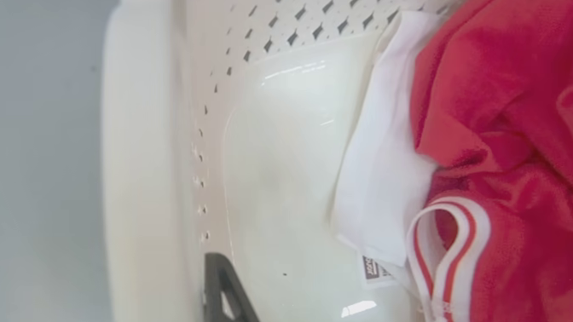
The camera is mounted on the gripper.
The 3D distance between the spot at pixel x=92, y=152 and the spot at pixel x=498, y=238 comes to 7.4 inches.
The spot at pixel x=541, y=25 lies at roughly 7.5 inches from the camera.
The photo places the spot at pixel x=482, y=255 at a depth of 7.8 inches.
